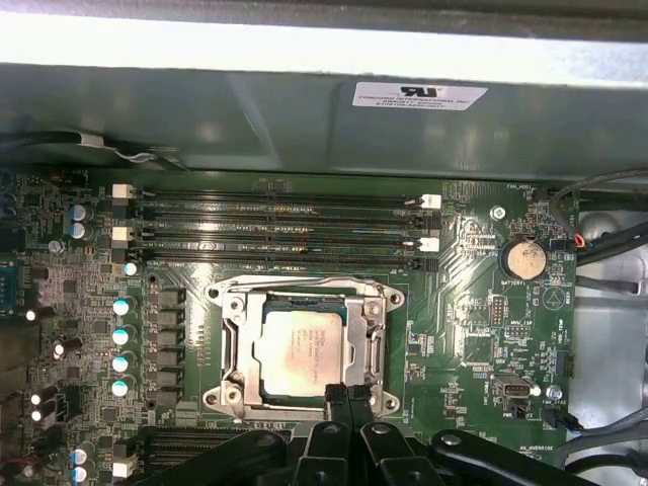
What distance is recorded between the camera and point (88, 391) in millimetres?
208

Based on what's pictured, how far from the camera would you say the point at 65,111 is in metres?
0.130

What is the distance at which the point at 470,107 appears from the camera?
10.4 centimetres

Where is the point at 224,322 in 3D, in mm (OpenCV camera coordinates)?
(-49, 38, 204)

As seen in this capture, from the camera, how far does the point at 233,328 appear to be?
204 millimetres

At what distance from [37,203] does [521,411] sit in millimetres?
272

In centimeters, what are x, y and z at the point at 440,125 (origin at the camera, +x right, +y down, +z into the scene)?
(3.6, -3.7, 12.1)

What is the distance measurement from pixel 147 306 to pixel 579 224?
9.53 inches

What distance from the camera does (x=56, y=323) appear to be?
0.206 m

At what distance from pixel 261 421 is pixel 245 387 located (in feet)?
0.073

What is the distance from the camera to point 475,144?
0.462 ft

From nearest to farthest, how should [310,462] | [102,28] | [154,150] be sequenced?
1. [102,28]
2. [310,462]
3. [154,150]

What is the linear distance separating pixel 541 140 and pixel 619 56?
79mm

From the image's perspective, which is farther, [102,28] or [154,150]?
[154,150]

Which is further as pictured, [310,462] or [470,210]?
[470,210]

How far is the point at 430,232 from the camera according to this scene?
0.652 ft

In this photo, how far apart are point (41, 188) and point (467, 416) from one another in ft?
0.829

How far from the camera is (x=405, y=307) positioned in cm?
21.0

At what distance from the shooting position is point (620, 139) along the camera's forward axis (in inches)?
5.04

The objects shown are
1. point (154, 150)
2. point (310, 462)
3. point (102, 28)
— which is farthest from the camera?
point (154, 150)

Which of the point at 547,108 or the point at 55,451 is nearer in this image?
the point at 547,108

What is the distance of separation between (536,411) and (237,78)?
0.221 meters

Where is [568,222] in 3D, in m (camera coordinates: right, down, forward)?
(0.119, -0.012, 0.193)
